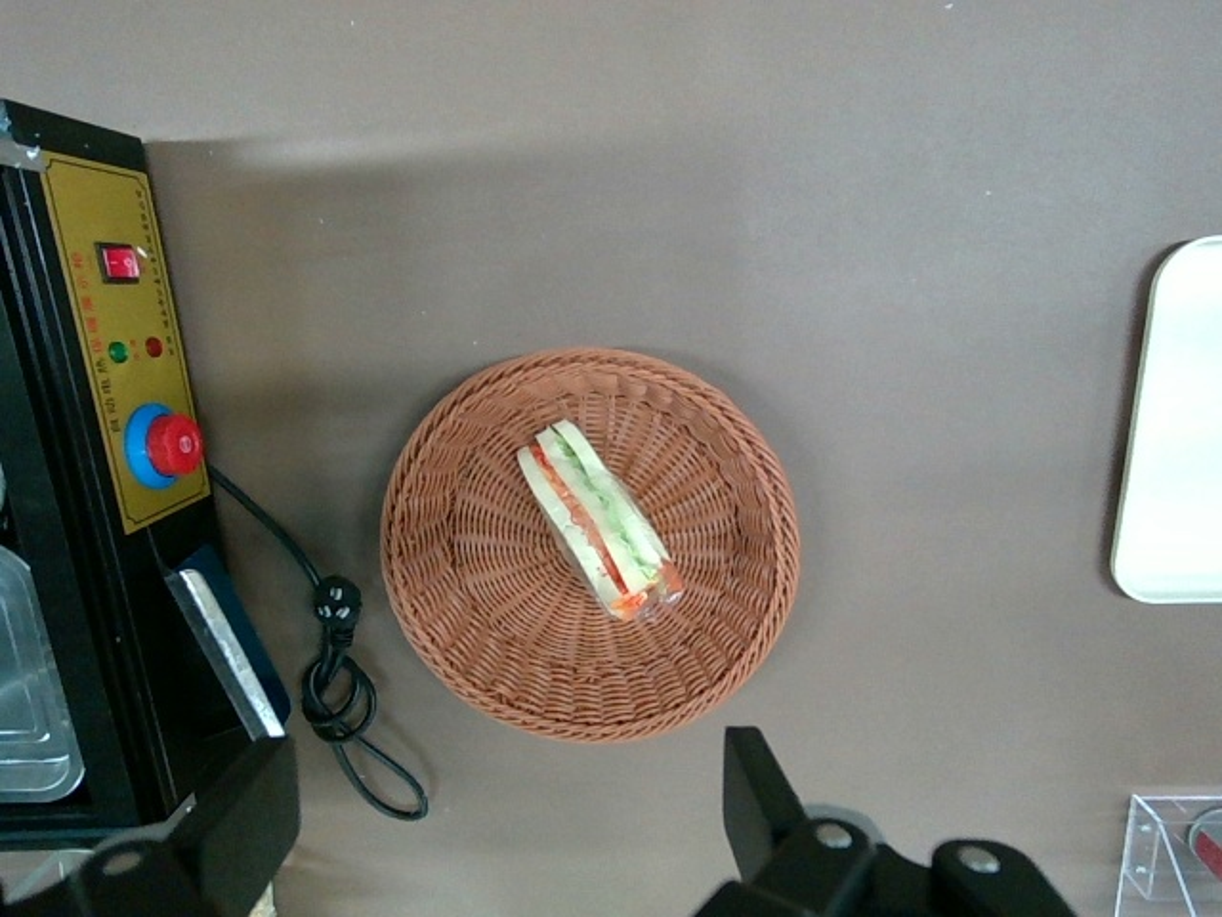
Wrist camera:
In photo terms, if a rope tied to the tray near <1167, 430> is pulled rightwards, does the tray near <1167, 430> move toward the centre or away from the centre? away from the centre
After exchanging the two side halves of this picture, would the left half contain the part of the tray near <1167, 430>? yes
